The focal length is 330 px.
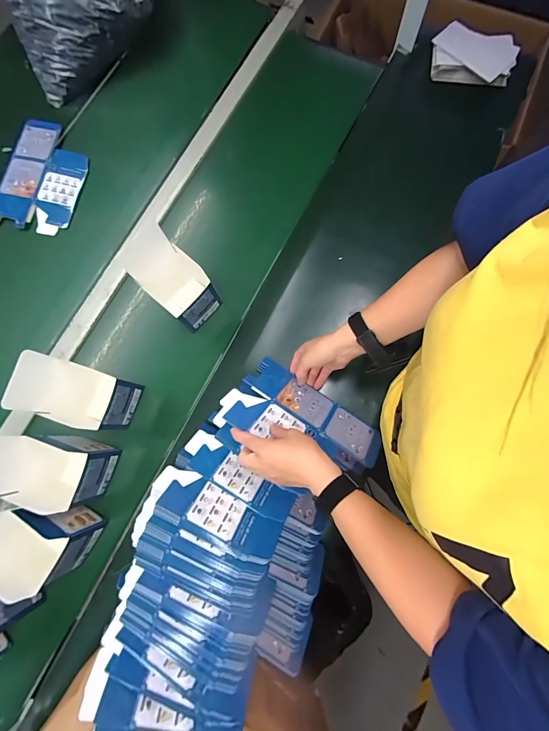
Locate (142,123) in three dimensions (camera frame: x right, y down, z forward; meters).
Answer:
(-0.306, -0.570, 0.776)

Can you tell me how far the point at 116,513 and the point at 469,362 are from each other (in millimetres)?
594

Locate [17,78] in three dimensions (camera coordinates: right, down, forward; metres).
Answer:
(-0.578, -0.651, 0.755)

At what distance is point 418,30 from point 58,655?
130.4cm

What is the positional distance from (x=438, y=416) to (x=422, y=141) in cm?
70.4

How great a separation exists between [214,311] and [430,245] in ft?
1.389

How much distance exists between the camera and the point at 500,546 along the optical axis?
0.617 ft

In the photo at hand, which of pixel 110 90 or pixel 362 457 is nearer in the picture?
pixel 362 457

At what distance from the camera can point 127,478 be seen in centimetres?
60.7

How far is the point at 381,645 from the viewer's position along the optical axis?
1.150m

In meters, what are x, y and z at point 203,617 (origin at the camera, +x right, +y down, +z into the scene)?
(-0.084, 0.303, 0.420)

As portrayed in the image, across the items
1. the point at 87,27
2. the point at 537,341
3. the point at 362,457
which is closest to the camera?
the point at 537,341

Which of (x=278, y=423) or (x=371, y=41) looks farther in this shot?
(x=371, y=41)

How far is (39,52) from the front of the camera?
65.2cm

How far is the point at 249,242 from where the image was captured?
65.7cm

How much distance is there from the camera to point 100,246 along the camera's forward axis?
2.335 feet

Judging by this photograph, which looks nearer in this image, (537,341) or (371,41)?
(537,341)

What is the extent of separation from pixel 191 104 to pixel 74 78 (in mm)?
268

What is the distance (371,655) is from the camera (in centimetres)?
114.5

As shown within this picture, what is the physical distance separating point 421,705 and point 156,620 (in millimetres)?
1161

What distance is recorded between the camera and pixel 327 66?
0.757m

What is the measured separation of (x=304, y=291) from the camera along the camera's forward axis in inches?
25.46

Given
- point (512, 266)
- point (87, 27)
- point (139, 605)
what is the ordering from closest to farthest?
1. point (512, 266)
2. point (139, 605)
3. point (87, 27)
